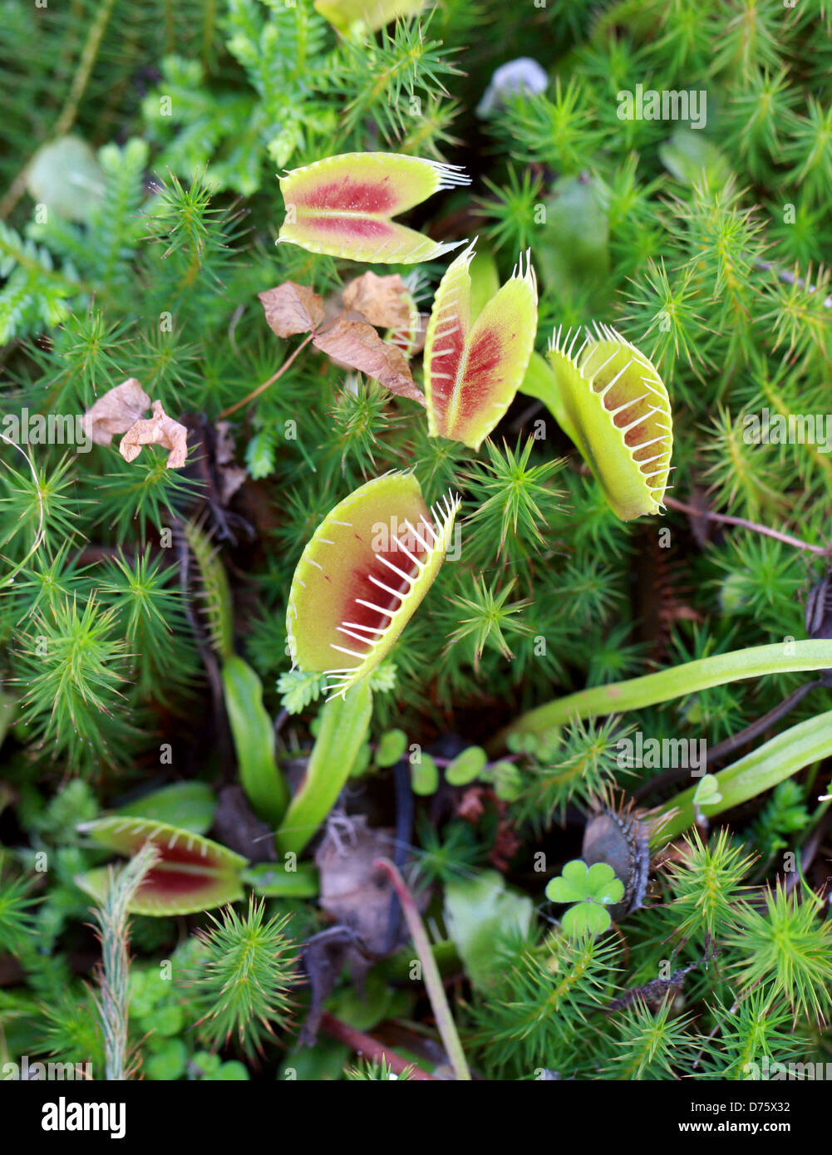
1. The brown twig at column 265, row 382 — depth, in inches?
5.8 in.
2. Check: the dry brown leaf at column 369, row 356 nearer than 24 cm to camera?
Yes.
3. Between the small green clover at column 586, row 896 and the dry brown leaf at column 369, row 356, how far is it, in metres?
0.070 m.
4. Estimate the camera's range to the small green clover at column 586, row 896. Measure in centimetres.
13.5 cm.
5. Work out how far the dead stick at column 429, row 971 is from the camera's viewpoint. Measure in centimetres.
14.3 cm.
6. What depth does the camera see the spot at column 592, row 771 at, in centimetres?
14.2 cm.
